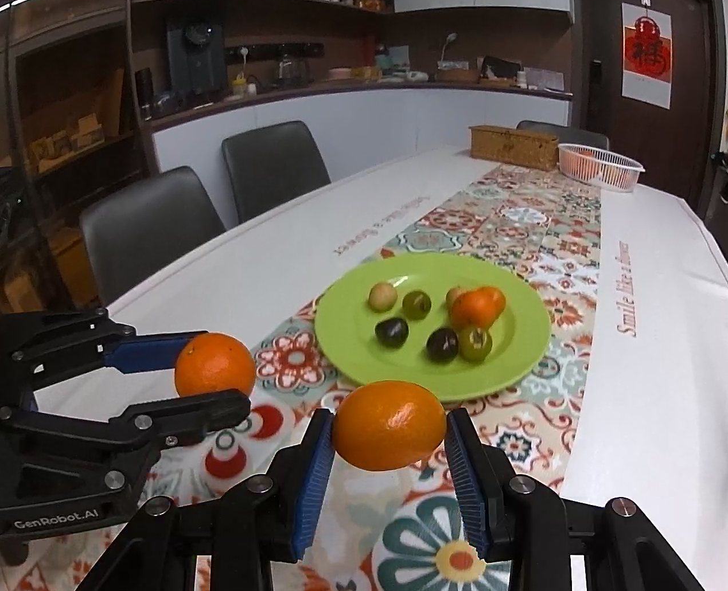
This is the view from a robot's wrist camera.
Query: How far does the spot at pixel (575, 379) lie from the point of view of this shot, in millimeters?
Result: 252 mm
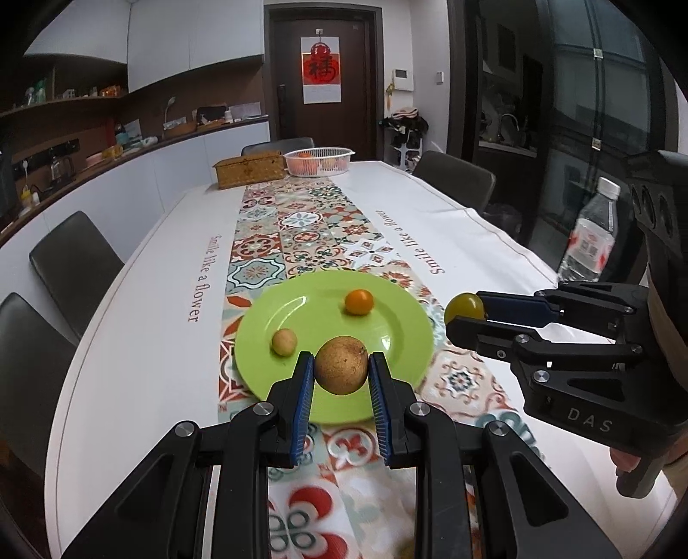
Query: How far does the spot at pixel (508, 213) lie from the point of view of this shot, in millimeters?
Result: 1855 mm
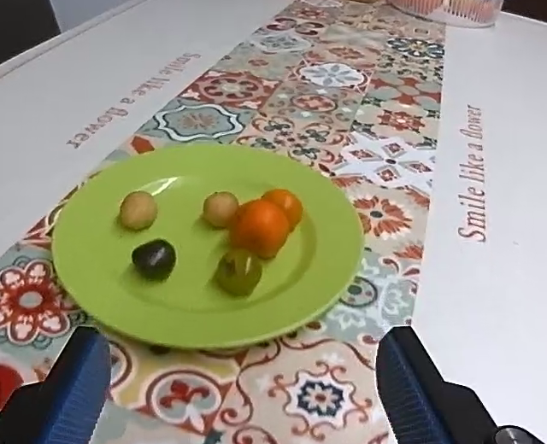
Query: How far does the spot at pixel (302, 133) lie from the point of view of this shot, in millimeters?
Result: 517 mm
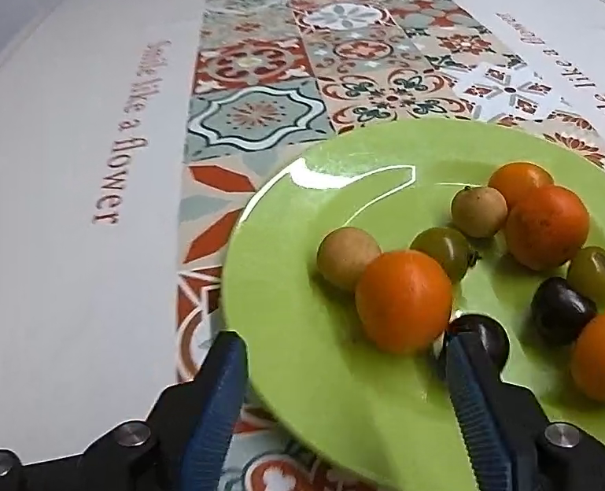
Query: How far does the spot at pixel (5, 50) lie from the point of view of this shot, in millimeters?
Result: 519 mm
